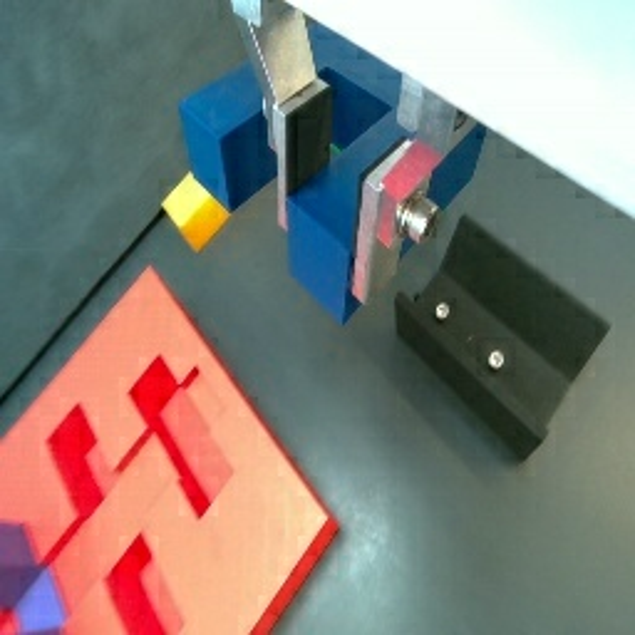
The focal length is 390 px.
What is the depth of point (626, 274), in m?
0.308
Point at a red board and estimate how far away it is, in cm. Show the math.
Position in the image: (157, 499)
Edge pixels: (48, 564), (256, 416)
Span in the image = √((256 − 48)² + (564 − 416)²) = 255 px
Physical span ≈ 17.9 cm
Depth = focal length × physical span / span in the image = 390 × 17.9 / 255 = 27.4 cm
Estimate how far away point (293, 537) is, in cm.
24.6
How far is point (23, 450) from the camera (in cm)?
31.3
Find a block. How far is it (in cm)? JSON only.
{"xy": [194, 212], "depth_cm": 38.6}
